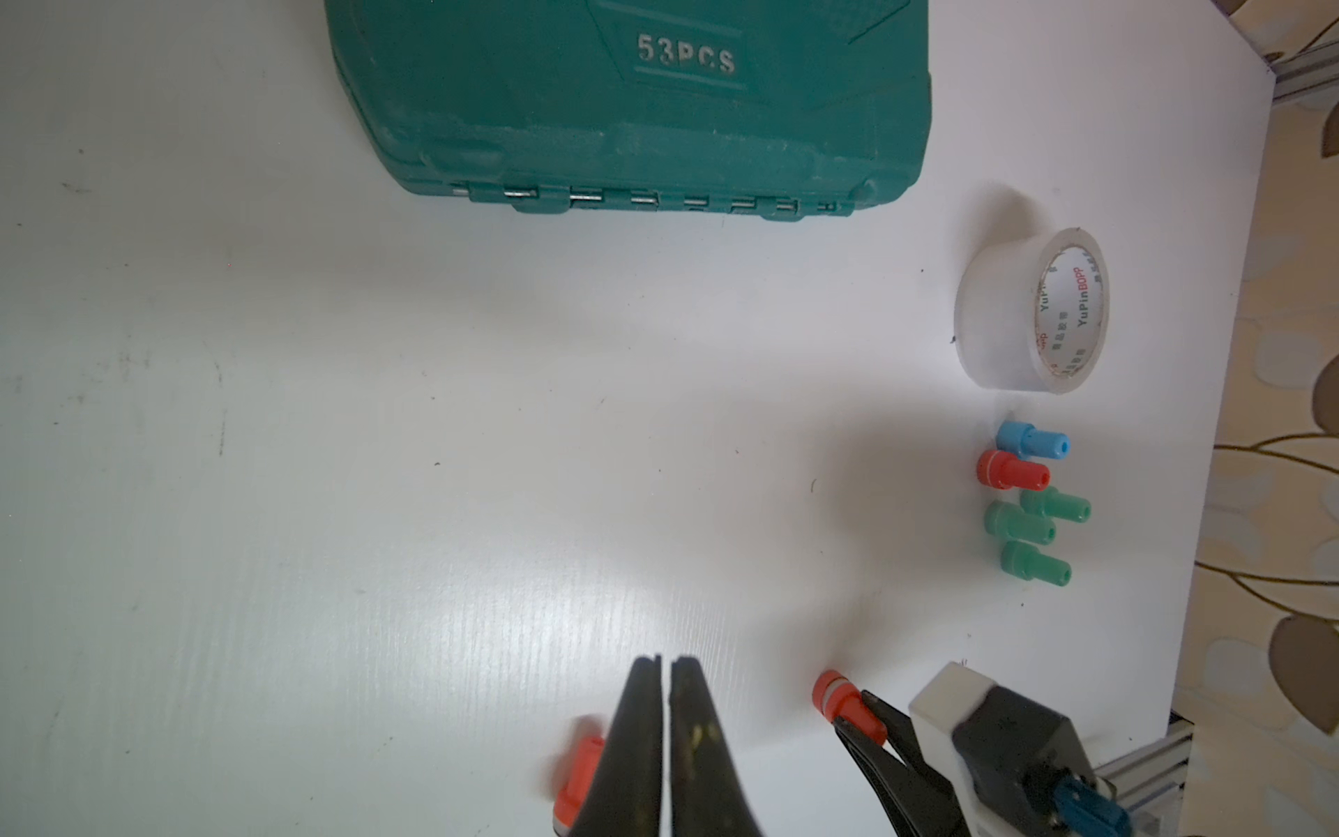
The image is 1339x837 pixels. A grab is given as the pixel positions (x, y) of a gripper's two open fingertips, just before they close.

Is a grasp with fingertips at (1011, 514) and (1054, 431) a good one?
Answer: No

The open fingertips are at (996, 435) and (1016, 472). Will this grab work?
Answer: Yes

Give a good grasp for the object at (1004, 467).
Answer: [[984, 498], [1031, 414]]

